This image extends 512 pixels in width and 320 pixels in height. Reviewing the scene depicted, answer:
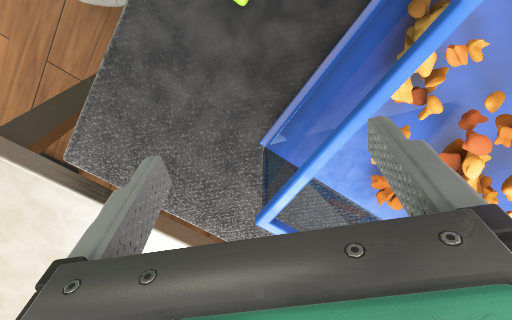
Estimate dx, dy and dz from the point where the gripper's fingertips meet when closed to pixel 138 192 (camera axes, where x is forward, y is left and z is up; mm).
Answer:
(-28, 57, -19)

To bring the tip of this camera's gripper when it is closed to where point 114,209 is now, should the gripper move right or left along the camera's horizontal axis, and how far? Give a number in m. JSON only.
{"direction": "left", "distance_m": 0.064}

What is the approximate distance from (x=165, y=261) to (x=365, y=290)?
4.9 cm

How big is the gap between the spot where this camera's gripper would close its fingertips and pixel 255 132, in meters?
0.30

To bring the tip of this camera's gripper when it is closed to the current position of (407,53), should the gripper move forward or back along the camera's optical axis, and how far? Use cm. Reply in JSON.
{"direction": "forward", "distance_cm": 6.4}

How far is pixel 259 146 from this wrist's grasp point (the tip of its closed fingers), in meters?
0.31

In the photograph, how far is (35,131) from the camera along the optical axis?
0.60 m

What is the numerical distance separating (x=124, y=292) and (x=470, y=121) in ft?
1.28

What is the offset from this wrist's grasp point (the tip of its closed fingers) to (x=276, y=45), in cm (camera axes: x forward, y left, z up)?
(23.3, -2.3, 14.7)

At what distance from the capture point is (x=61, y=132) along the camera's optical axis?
0.70 metres

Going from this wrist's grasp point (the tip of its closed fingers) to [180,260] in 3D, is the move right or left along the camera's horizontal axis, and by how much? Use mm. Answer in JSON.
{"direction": "left", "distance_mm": 23}

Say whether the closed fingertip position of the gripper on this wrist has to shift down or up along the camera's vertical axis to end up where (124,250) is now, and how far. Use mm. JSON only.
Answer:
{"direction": "down", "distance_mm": 39}

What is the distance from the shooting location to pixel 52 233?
1.919ft

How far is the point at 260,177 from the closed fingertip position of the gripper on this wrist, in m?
0.34

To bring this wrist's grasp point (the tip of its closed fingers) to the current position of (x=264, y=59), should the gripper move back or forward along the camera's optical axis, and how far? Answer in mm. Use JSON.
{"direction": "forward", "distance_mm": 243}

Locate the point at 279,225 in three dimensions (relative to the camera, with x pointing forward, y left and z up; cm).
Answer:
(31.7, -2.5, -6.9)

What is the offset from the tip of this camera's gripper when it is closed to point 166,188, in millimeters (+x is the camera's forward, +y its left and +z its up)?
(1, 53, -19)

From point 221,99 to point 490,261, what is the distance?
0.40 metres

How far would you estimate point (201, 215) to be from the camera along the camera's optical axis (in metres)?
0.55

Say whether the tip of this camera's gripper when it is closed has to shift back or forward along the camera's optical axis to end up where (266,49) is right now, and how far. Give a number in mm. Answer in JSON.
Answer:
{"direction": "forward", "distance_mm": 236}
